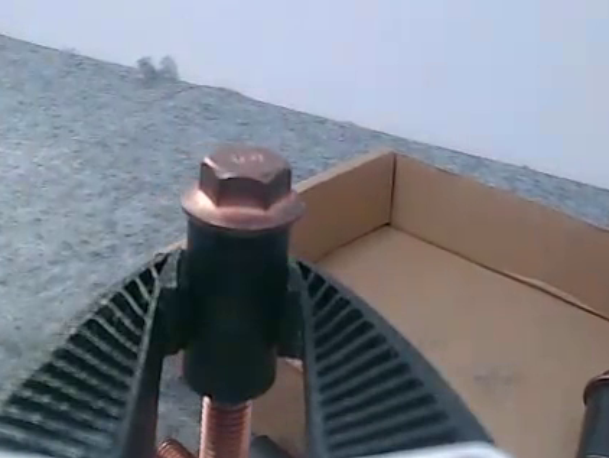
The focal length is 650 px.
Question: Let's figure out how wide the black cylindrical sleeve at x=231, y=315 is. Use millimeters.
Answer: Best guess: 16 mm.

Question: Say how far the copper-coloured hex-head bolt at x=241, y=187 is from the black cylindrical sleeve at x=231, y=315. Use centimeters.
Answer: Just about 2.4 cm.

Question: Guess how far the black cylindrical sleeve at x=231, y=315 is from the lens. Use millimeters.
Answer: About 113 mm.

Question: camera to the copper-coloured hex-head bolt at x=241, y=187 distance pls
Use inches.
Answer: I'd say 4.2 in.

